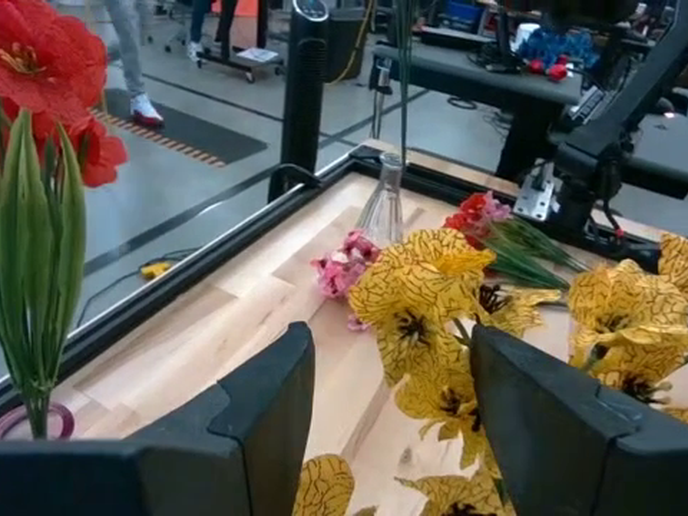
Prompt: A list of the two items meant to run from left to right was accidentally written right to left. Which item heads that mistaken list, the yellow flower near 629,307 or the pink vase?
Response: The yellow flower

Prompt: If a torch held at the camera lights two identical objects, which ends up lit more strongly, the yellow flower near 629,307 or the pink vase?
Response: The yellow flower

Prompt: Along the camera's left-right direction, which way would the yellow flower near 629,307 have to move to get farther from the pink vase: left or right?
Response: Right

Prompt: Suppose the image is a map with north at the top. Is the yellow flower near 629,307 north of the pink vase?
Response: Yes

